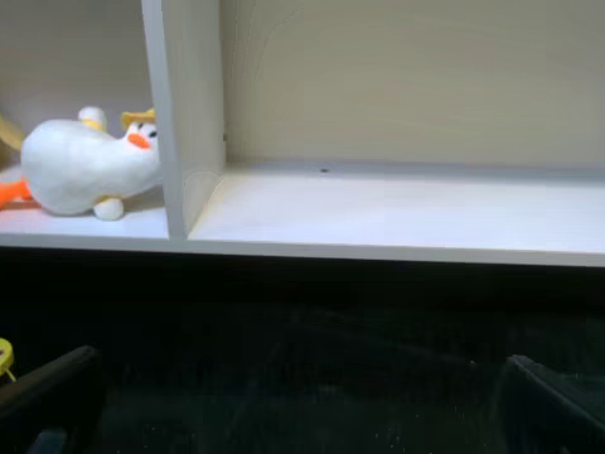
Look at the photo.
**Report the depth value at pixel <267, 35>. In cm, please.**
About 43 centimetres from the camera.

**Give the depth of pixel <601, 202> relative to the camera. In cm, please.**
Looks like 40 centimetres.

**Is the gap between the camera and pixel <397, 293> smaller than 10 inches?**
No.

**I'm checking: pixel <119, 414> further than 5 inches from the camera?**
Yes.

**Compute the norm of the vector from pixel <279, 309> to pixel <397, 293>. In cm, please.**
~12 centimetres

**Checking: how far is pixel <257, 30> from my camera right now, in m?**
Looks like 0.42 metres.

